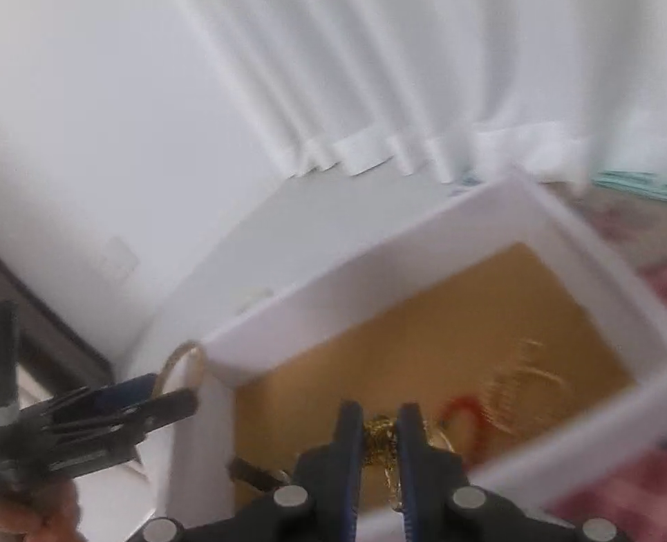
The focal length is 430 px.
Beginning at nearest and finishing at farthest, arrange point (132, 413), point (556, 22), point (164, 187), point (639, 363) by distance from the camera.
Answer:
point (132, 413) < point (639, 363) < point (556, 22) < point (164, 187)

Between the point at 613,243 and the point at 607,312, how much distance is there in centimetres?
15.1

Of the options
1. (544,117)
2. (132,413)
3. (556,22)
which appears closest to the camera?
(132,413)

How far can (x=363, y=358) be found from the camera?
19.48 inches

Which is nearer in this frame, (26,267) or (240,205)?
(26,267)

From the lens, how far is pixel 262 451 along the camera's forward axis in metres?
0.474

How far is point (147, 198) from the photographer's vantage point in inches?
35.77

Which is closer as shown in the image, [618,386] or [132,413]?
[132,413]

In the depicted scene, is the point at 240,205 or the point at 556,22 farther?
the point at 240,205

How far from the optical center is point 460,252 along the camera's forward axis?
19.47 inches

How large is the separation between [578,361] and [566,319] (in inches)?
2.07

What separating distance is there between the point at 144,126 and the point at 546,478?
0.976m

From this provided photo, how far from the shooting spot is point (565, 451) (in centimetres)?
21.5

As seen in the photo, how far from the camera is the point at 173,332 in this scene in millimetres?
838

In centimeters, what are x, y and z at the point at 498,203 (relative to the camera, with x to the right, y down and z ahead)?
(18.7, -7.9, 45.7)

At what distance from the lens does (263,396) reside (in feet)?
1.772

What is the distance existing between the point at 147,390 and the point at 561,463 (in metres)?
0.306

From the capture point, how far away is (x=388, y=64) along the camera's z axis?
1.914 feet

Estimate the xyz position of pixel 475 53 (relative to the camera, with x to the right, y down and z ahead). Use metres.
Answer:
(0.174, -0.284, 0.474)

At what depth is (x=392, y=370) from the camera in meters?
0.460

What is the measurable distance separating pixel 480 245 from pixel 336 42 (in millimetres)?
417

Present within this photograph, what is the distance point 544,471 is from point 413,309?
0.299 m

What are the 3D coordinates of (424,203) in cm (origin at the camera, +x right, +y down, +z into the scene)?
(15.0, -11.3, 68.8)
